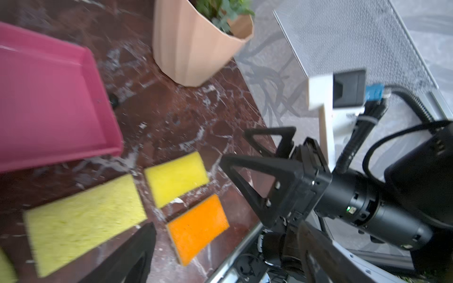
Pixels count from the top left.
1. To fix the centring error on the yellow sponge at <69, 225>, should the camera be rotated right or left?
Left
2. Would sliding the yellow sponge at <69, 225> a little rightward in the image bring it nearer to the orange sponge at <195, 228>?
Yes
